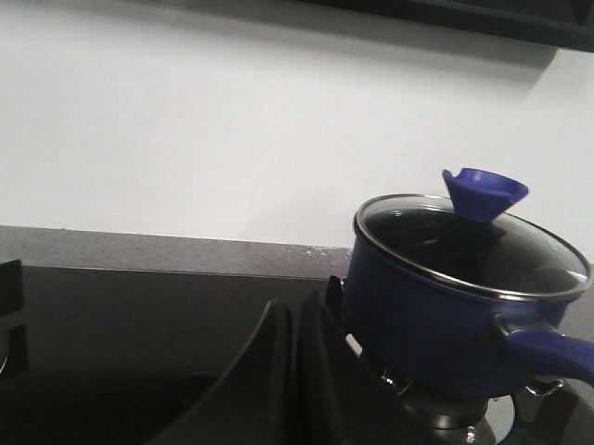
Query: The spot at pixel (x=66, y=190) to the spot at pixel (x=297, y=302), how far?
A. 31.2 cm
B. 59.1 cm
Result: A. 31.2 cm
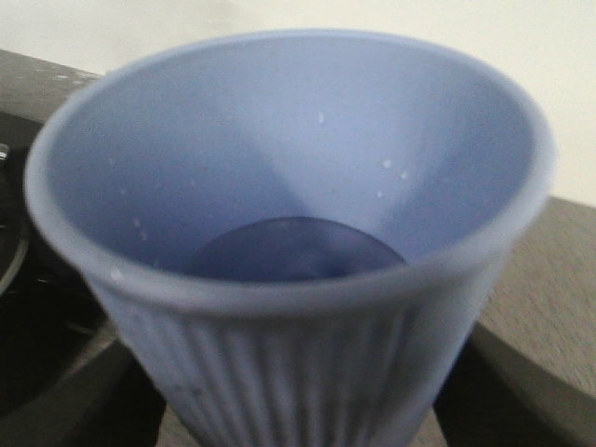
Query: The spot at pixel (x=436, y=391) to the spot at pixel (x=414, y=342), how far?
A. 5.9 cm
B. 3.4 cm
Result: B. 3.4 cm
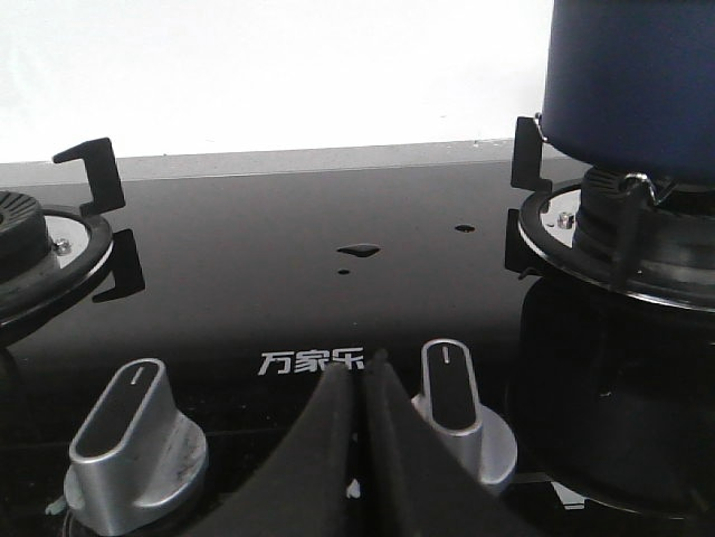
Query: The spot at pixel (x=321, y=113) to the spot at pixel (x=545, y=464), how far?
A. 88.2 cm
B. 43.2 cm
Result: B. 43.2 cm
